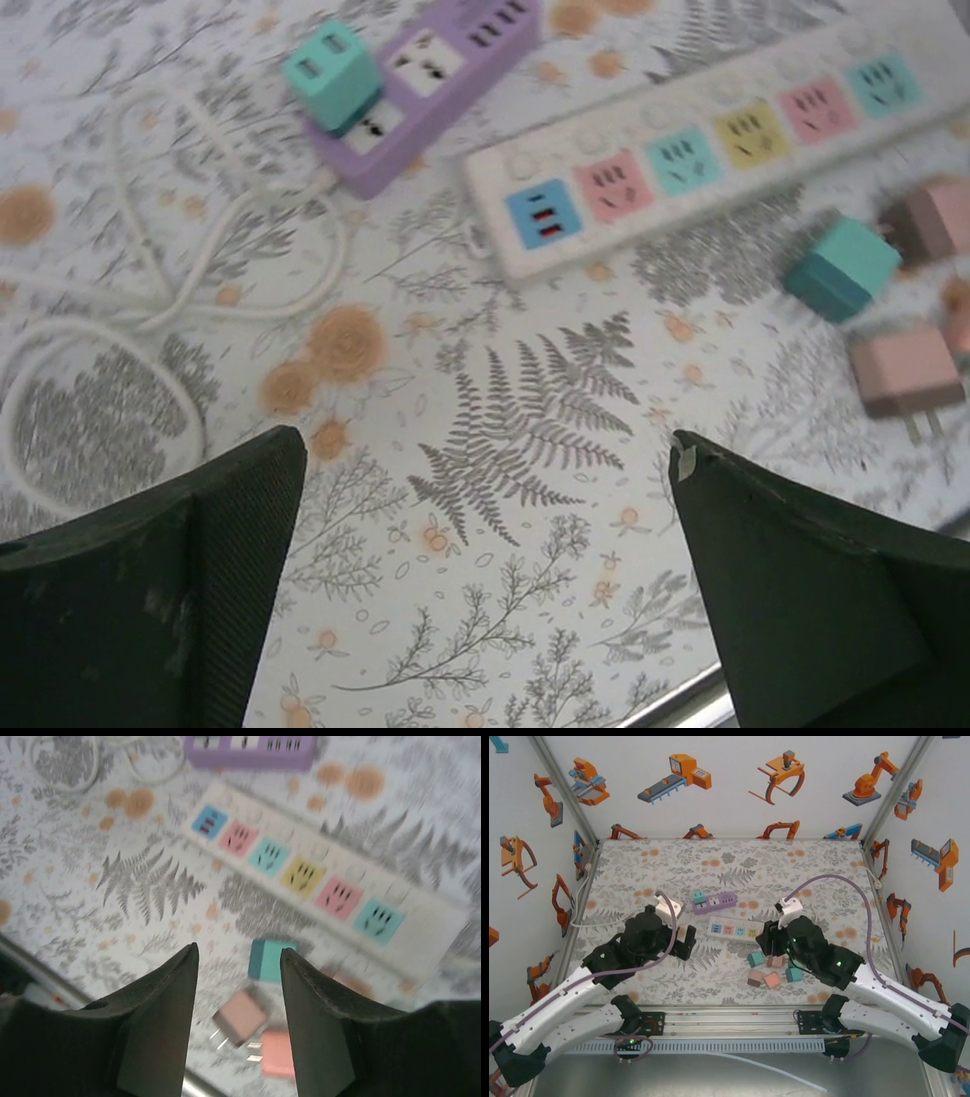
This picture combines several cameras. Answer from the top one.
1. How far past the fingertips, in the pointing direction, is the purple socket strip at (448, 54) in metres? Answer in a sentence.
The purple socket strip at (448, 54) lies ahead of the gripper tips, along the gripper axis, by 0.278 m.
2. How far past the fingertips, in the pointing direction, is the teal plug at (337, 74) in metres? Answer in a sentence.
The teal plug at (337, 74) lies ahead of the gripper tips, along the gripper axis, by 0.216 m.
3. How far past the fingertips, in the pointing direction, is the white socket strip at (712, 145) in metres? Answer in a sentence.
The white socket strip at (712, 145) lies ahead of the gripper tips, along the gripper axis, by 0.228 m.
4. Lateral offset direction of the white socket strip at (712, 145) relative to the TCP: left or right? Answer in a sentence.
To center on the white socket strip at (712, 145), the arm must translate right.
